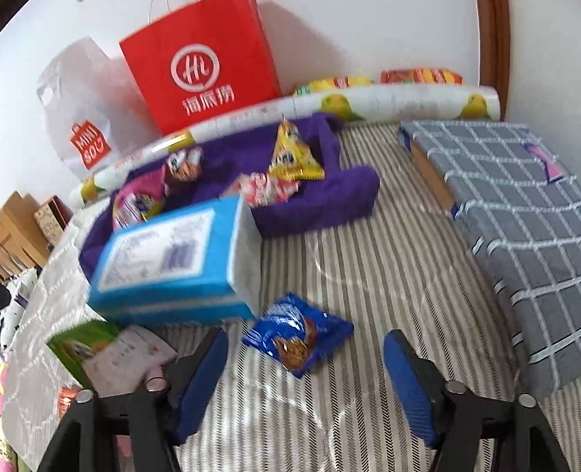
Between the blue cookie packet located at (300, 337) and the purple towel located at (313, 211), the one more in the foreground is the blue cookie packet.
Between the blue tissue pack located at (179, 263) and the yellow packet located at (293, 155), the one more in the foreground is the blue tissue pack.
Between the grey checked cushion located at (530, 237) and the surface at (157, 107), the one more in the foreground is the grey checked cushion located at (530, 237).
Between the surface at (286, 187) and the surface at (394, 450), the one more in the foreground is the surface at (394, 450).
